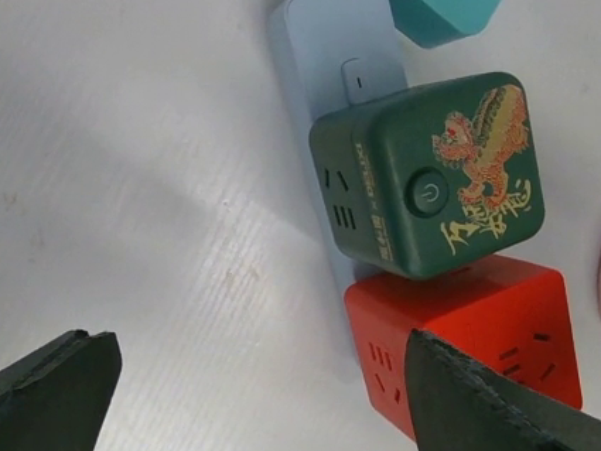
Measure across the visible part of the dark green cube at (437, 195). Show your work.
Actual size ≈ 5.7 cm
Endpoints: (409, 89), (456, 267)
Apparent size = √((456 - 409)² + (267 - 89)²) = 184 px
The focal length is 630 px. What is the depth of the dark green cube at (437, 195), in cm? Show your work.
Distance from the camera = focal length · actual size / apparent size = 630 · 5.7 / 184 = 19.5 cm
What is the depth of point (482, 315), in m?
0.21
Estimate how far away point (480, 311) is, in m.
0.20
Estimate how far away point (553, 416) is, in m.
0.10
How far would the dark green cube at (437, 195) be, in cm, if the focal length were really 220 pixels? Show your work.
Distance from the camera = focal length · actual size / apparent size = 220 · 5.7 / 184 = 6.8 cm
